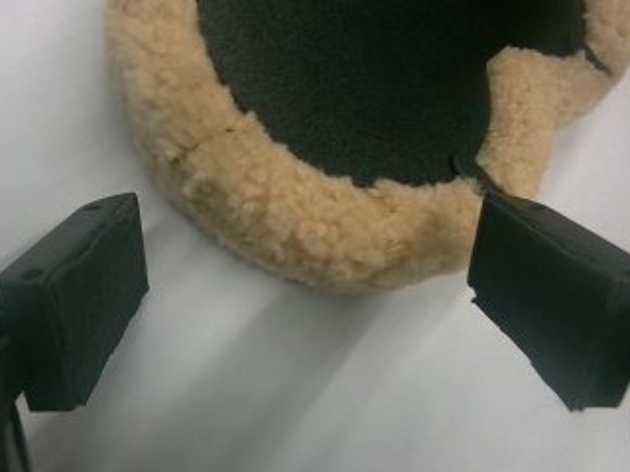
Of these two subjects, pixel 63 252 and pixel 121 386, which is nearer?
pixel 63 252

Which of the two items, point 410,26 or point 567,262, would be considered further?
point 410,26

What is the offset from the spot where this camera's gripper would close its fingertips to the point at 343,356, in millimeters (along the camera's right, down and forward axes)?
(11, 37, 6)

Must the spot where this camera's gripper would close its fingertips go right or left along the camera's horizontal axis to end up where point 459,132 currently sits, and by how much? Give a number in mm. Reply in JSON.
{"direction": "right", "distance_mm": 43}

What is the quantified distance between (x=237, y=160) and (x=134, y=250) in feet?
0.09

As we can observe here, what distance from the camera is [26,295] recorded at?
5.8cm

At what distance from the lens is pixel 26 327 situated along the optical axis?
6.0 centimetres

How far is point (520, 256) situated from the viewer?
3.30 inches

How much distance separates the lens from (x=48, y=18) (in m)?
0.11

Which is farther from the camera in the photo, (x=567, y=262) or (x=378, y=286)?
(x=378, y=286)

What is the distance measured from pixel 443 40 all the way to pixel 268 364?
0.346ft

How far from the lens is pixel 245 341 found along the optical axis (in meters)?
0.10

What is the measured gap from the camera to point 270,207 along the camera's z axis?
0.09m

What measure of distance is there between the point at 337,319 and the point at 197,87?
0.07m

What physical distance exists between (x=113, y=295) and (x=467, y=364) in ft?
0.33

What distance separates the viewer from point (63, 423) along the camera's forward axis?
0.270ft

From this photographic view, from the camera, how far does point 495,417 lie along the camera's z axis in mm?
128

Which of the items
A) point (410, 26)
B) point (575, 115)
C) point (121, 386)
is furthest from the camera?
point (575, 115)

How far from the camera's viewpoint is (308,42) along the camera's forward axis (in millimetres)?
109

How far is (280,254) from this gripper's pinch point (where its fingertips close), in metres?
0.01

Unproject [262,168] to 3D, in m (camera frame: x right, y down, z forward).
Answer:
(-0.011, -0.015, 0.091)

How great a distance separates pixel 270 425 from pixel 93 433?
3.9 cm

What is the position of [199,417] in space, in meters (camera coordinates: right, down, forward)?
(-0.026, 0.041, 0.094)

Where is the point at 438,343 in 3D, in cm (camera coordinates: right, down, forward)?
(3.6, 3.1, 12.8)

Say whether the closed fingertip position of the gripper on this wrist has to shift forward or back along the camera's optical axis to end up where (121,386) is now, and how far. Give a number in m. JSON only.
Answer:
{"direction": "back", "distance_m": 0.019}

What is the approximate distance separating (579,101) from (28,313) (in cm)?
16.7

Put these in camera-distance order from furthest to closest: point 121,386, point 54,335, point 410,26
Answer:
point 410,26 → point 121,386 → point 54,335
